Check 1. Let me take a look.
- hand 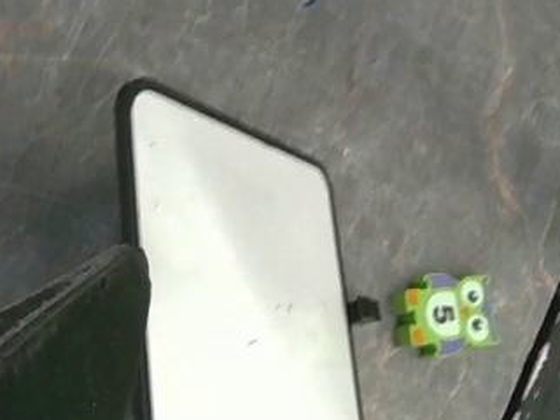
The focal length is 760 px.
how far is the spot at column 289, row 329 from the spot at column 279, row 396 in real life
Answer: 1.5 inches.
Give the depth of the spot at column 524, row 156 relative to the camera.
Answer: 22.6 inches.
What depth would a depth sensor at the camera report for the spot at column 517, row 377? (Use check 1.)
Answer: 20.6 inches.
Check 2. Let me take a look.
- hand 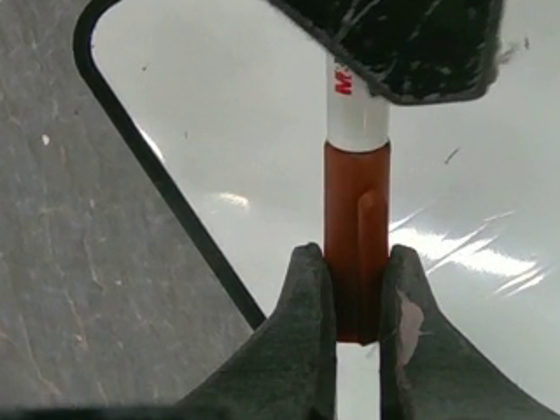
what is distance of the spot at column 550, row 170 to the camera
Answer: 9.6 inches.
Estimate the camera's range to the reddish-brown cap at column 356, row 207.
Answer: 4.8 inches.
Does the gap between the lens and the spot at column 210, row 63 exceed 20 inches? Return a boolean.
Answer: False
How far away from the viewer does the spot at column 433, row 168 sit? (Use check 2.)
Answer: 9.6 inches.
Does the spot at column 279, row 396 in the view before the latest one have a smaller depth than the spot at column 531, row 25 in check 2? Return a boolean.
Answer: False
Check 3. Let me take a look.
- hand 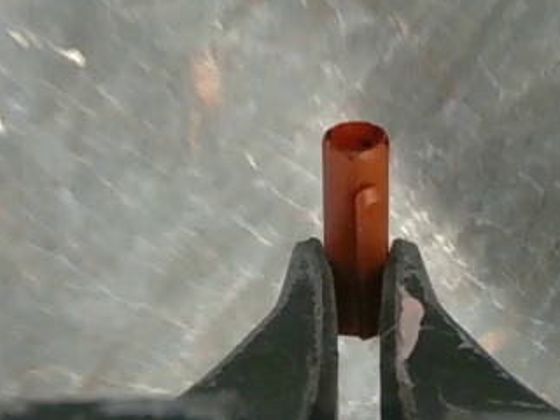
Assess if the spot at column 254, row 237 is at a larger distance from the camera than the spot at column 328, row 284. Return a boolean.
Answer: True
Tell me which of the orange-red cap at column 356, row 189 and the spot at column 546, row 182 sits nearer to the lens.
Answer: The orange-red cap at column 356, row 189.
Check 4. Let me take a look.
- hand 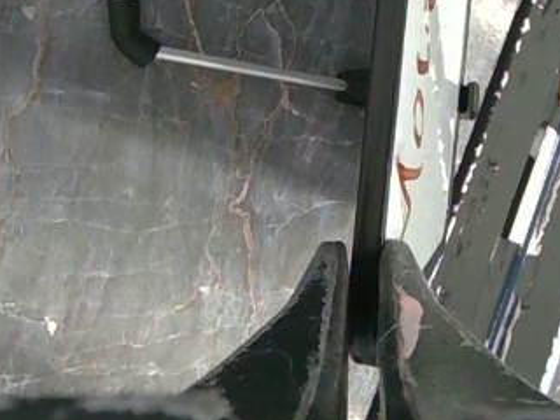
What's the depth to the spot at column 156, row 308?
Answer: 11.6 inches.
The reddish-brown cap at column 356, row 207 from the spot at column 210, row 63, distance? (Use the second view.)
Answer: 5.5 inches.
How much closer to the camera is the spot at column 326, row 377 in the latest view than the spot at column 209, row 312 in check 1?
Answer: 9.3 inches.
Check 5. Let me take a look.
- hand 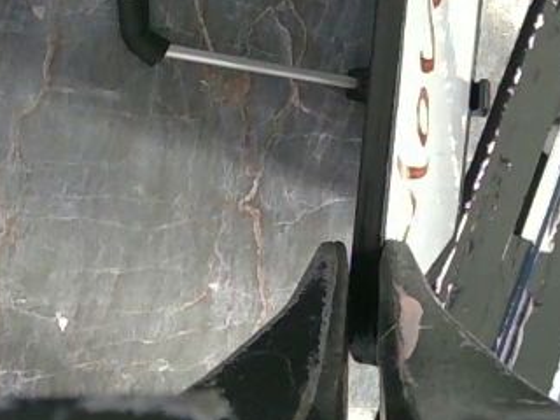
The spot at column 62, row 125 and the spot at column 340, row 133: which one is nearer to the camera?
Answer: The spot at column 62, row 125.
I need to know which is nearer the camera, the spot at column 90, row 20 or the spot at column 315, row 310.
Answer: The spot at column 315, row 310.
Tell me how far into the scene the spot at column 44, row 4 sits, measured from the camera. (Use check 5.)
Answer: 10.1 inches.
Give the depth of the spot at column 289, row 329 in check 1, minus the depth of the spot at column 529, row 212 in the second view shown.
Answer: 5.7 inches.
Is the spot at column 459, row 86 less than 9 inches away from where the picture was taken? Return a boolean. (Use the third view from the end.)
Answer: False
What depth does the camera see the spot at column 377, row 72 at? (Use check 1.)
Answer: 21.4 inches.
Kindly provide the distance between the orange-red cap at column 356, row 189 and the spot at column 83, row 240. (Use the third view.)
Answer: 9.8 inches.
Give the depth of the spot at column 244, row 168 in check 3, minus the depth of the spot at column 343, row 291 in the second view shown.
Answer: 8.4 inches.
